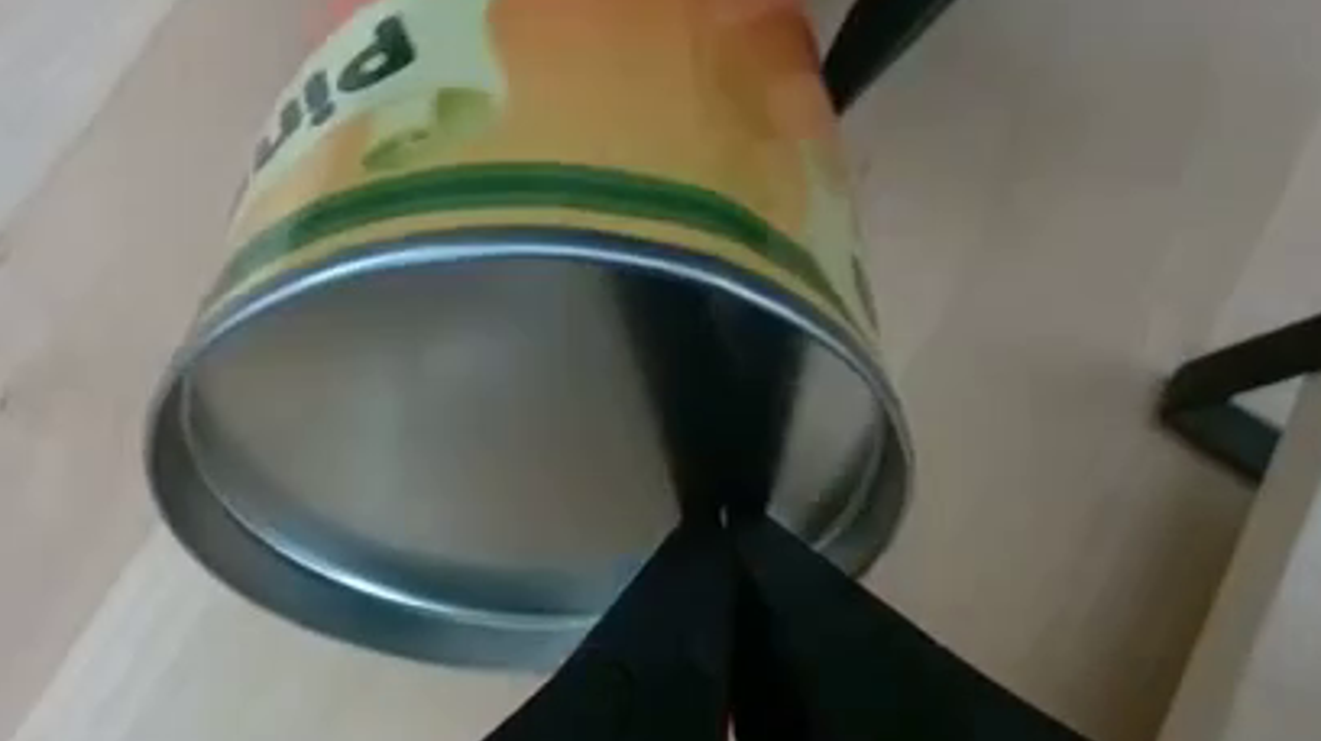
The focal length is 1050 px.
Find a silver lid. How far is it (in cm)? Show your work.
Position in the image: (506, 493)
Edges: (150, 451), (904, 451)
Size in pixels = 904 - 150 = 754 px
Physical size ≈ 7.5 cm
Depth = focal length × physical size / size in pixels = 1050 × 7.5 / 754 = 10.4 cm
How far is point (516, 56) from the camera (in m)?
0.10
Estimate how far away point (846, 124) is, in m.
0.19
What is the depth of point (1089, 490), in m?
0.19
